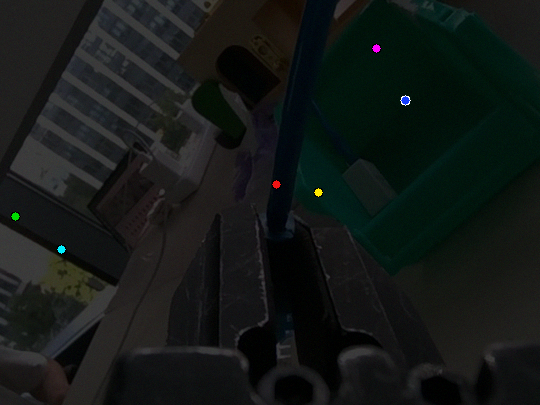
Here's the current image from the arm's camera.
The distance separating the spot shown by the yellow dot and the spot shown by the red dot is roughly 17.6 centimeters.
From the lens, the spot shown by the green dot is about 106.1 centimeters away.
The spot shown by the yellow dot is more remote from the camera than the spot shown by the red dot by 17.4 centimeters.
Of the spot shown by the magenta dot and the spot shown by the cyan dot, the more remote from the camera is the spot shown by the cyan dot.
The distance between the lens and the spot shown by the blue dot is 35.5 centimeters.
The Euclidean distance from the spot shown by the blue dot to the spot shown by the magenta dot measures 4.3 centimeters.
